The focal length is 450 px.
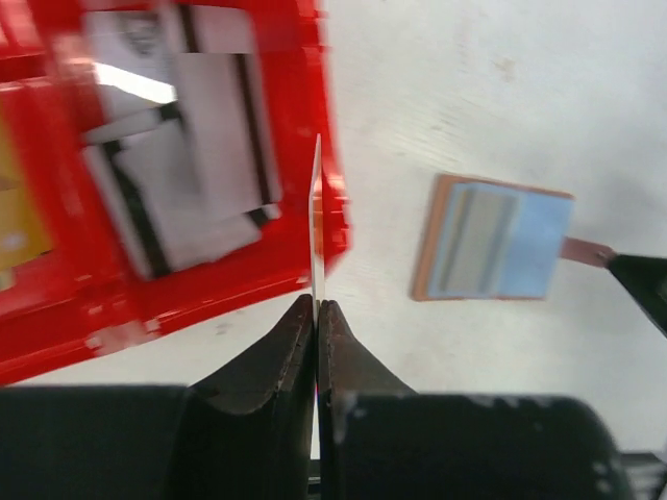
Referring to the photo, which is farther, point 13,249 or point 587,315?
point 587,315

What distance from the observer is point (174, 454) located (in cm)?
3.0

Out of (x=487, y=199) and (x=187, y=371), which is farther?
(x=487, y=199)

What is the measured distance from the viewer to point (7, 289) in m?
0.24

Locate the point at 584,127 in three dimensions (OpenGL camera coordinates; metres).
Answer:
(0.225, 0.110, -0.402)

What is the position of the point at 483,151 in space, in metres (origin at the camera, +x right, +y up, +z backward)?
(0.120, 0.079, -0.361)

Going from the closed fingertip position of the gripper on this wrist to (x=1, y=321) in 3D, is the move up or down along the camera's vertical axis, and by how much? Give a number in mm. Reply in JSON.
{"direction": "down", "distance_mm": 20}

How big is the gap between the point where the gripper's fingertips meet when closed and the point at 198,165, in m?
0.12

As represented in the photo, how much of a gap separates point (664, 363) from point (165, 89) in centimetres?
69.1

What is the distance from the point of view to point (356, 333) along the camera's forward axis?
361 millimetres

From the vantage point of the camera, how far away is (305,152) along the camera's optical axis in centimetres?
24.4

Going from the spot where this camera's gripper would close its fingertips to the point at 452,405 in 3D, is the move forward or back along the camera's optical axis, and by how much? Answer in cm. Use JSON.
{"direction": "back", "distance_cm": 11.8}

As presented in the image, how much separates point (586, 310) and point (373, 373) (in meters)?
0.49

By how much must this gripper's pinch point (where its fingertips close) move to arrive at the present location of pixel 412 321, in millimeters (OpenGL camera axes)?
(72, -42, -233)

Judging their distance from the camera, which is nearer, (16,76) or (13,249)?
(16,76)

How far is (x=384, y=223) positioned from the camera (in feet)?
1.11

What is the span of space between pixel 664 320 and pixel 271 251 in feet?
0.94

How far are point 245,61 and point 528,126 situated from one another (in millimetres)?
244

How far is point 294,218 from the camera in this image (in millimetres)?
292

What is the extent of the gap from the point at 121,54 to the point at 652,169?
0.50 metres

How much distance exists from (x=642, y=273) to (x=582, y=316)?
0.597ft

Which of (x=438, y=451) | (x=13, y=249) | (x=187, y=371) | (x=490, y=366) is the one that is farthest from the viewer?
(x=490, y=366)

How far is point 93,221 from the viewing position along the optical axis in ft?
0.61

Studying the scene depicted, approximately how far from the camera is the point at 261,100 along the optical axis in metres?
0.26

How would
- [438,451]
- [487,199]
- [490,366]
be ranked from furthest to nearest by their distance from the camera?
1. [490,366]
2. [487,199]
3. [438,451]

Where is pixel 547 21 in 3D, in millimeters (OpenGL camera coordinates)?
(167, 178, -349)

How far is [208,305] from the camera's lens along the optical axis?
25.3cm
